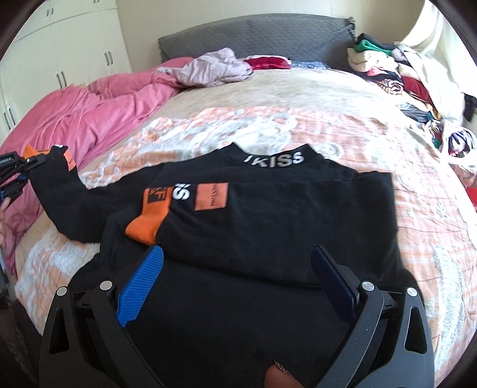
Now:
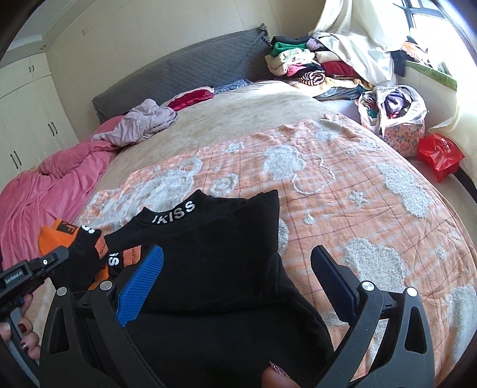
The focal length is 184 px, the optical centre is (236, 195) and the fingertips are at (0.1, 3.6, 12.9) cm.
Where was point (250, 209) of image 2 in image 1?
[371, 182]
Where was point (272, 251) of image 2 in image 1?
[394, 231]
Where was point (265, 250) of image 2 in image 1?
[388, 229]
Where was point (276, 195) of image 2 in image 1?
[390, 178]
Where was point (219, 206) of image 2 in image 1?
[331, 169]
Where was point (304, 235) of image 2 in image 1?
[409, 226]
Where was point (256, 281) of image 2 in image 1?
[376, 259]
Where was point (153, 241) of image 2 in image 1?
[244, 183]
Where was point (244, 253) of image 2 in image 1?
[364, 226]
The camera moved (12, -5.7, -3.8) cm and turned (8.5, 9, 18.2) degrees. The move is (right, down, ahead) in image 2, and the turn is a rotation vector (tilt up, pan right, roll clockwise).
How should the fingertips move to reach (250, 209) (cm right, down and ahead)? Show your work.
Match in image 1: (371, 182)
Lens distortion: too large to triangulate
Depth by eye ≈ 26.9 cm
Right of the camera = (x − centre x) × depth ÷ focal length = (250 − 236) × 26.9 ÷ 184 = 2.0 cm
Down from the camera = (y − centre y) × depth ÷ focal length = (209 − 195) × 26.9 ÷ 184 = 2.0 cm
From the fingertips = (right, down, depth) − fingertips = (2.0, 2.0, 26.9) − (0.1, 3.6, 12.9) = (1.9, -1.6, 14.0) cm
Would closing now pinch that exact spot? no
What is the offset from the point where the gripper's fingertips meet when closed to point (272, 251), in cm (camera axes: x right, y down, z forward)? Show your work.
Match in image 1: (394, 231)
Lens distortion: too large to triangulate
Depth by eye ≈ 21.0 cm
Right of the camera ≈ 4.2 cm
Down from the camera ≈ 6.7 cm
From the fingertips = (right, down, depth) − fingertips = (4.2, 6.7, 21.0) − (0.1, 3.6, 12.9) = (4.1, 3.1, 8.1) cm
Would closing now pinch that exact spot? no
